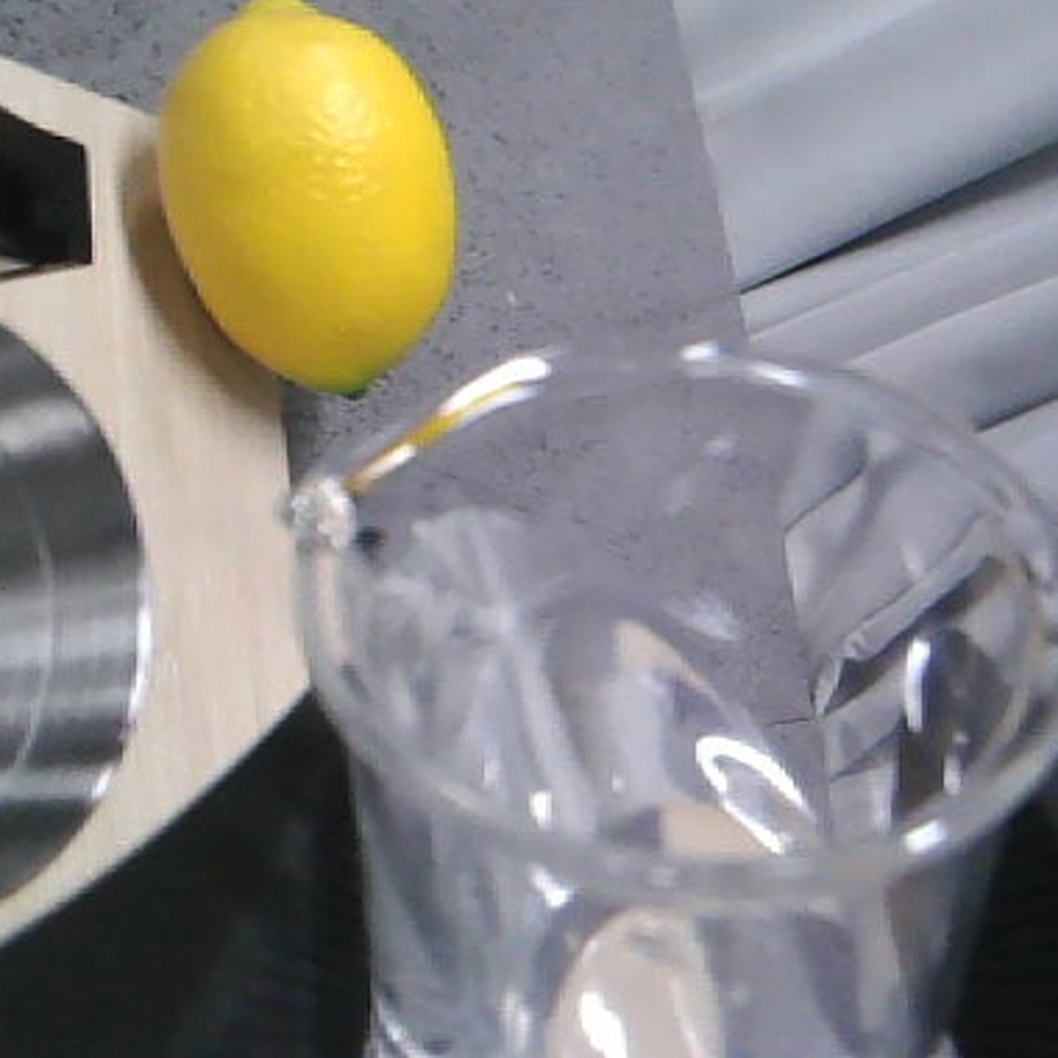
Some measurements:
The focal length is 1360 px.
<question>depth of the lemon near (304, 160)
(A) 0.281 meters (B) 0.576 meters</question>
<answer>A</answer>
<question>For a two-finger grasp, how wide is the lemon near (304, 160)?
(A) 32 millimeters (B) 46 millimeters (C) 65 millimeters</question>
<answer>C</answer>
